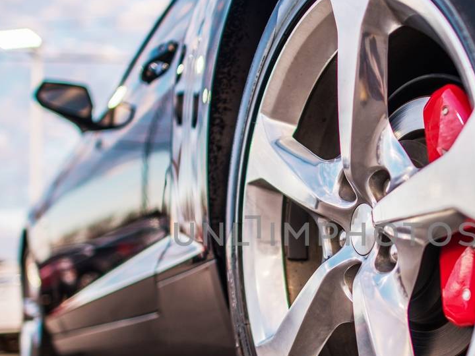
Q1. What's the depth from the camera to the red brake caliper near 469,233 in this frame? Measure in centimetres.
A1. 99.4 cm.

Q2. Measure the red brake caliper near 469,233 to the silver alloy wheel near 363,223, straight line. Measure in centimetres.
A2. 15.9 cm.

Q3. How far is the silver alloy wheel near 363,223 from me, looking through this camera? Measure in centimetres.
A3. 110.3 cm.

